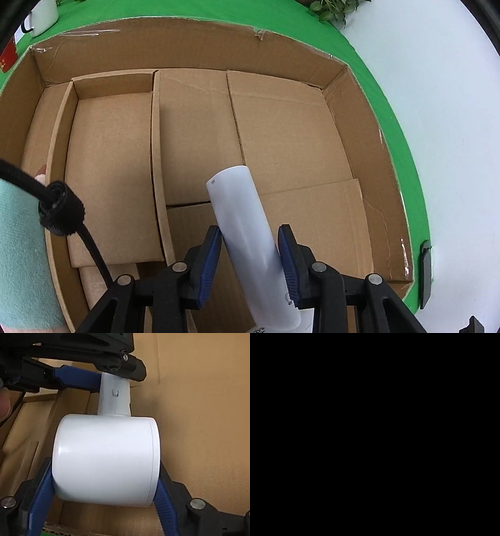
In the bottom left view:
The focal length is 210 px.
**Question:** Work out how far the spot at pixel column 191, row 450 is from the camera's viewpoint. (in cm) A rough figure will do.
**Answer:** 19

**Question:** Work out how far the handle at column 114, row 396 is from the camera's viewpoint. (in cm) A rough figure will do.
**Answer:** 15

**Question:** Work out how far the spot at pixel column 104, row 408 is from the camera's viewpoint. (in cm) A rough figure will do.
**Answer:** 15

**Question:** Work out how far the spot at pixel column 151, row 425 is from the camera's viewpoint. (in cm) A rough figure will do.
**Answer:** 12

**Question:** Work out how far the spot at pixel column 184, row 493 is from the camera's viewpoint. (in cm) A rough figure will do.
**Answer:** 9

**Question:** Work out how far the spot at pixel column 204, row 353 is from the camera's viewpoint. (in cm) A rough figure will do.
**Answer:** 25

